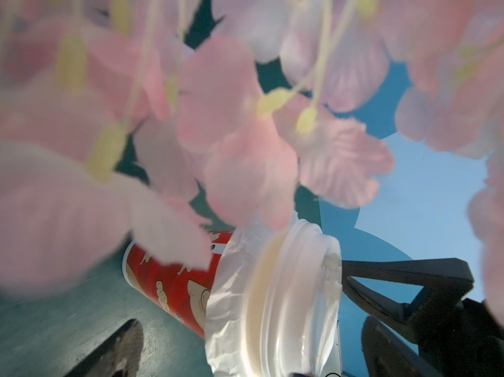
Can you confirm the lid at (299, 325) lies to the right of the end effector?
Yes

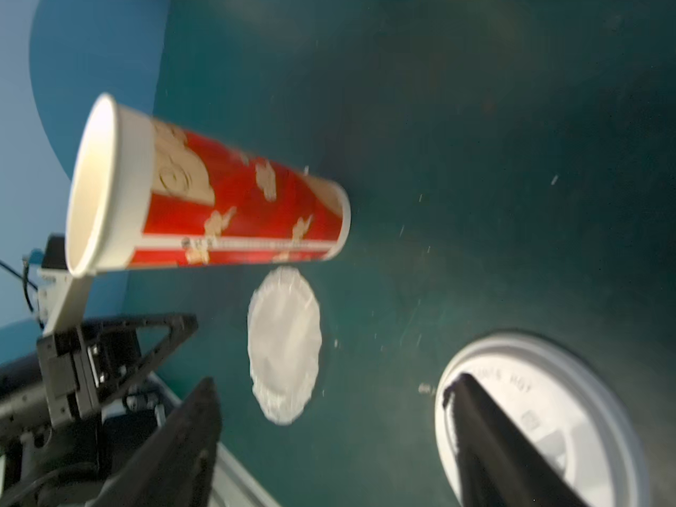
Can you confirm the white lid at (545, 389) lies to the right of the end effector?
Yes

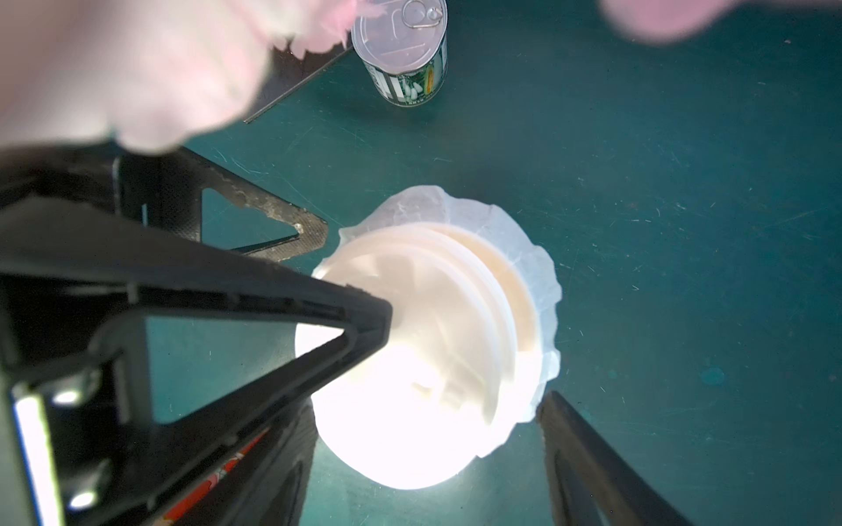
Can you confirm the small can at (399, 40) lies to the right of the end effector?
No

